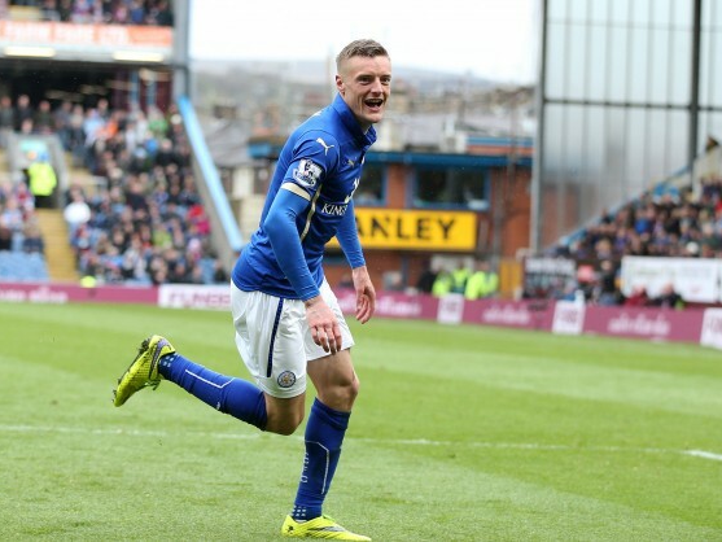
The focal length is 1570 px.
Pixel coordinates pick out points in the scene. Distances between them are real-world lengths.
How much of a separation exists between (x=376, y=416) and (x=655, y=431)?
2.28 metres

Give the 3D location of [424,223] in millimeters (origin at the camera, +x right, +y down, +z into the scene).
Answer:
(2176, -1621, 53809)

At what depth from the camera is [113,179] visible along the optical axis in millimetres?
46827

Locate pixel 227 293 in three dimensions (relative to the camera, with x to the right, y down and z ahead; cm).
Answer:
(-334, 57, 3922)

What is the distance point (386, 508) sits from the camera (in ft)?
26.1

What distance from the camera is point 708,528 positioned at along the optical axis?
770 centimetres

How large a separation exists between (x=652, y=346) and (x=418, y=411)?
1453 cm

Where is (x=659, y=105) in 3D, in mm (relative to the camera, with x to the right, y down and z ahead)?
(8938, -4955, 47165)

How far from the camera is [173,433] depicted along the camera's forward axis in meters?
11.2

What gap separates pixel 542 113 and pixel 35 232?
15.0m

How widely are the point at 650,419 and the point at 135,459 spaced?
578 centimetres

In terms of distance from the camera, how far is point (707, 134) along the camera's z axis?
1849 inches

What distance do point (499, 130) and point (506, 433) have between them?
158 ft

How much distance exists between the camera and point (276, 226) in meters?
6.59

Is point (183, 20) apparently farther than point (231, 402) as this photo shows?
Yes

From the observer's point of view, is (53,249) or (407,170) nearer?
(53,249)

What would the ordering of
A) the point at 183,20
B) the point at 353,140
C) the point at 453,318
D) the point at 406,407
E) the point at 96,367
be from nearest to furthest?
the point at 353,140
the point at 406,407
the point at 96,367
the point at 453,318
the point at 183,20

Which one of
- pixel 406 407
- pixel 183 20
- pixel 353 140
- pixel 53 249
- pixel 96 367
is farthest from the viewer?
pixel 183 20

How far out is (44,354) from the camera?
61.7 ft

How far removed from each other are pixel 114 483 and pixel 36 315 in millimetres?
21802

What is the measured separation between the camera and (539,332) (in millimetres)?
32794

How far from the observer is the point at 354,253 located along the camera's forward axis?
779 centimetres

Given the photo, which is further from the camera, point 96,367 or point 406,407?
point 96,367
